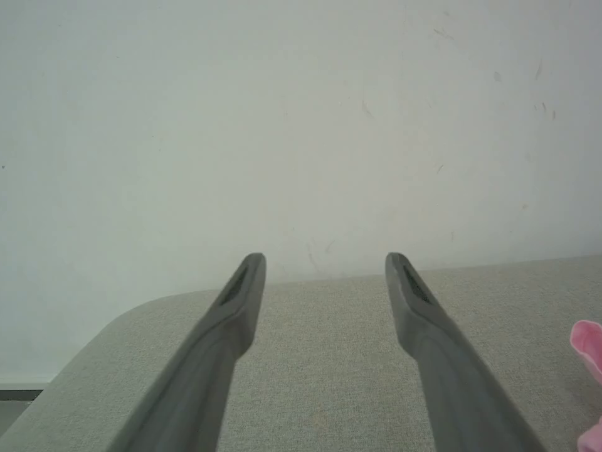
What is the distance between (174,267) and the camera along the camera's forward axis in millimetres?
616

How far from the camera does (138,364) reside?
340mm

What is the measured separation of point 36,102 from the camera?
19.92 inches

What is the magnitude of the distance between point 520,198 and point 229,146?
0.50 meters

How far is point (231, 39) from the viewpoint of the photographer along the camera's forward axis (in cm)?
45.2

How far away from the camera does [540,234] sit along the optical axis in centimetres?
51.0

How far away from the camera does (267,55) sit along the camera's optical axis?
455 millimetres

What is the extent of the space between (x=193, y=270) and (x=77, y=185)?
23.8 centimetres

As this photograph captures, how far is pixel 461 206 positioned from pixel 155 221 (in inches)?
21.39

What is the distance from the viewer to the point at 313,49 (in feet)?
1.47

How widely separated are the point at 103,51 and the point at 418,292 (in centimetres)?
56.8

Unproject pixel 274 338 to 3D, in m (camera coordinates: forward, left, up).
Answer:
(0.327, 0.028, -0.120)

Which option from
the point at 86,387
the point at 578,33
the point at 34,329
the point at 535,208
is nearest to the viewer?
the point at 86,387

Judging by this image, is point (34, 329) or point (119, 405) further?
point (34, 329)

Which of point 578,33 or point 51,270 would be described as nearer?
point 578,33

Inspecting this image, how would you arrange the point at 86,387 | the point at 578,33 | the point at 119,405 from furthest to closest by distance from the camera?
1. the point at 578,33
2. the point at 86,387
3. the point at 119,405

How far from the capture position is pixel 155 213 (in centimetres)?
57.1

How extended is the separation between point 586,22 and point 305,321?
574 mm

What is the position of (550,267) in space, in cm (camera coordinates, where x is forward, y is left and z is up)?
(37.6, -34.2, -5.6)

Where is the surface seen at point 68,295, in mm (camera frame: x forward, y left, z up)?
(665, 476, -144)

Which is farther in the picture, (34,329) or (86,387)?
(34,329)

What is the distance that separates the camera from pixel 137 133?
1.689ft

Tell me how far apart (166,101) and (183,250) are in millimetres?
257
